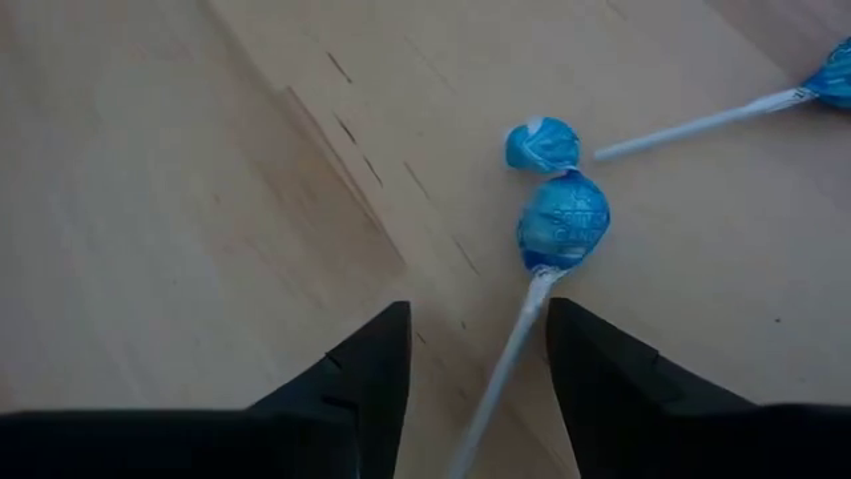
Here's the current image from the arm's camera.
open gripper how much for the crinkled blue wrapper at column 563, row 225?
Answer: The true width of the crinkled blue wrapper at column 563, row 225 is 1.8 centimetres.
Work out how long the crinkled blue wrapper at column 563, row 225 is.
Answer: Physically, the crinkled blue wrapper at column 563, row 225 is about 2.6 centimetres in length.
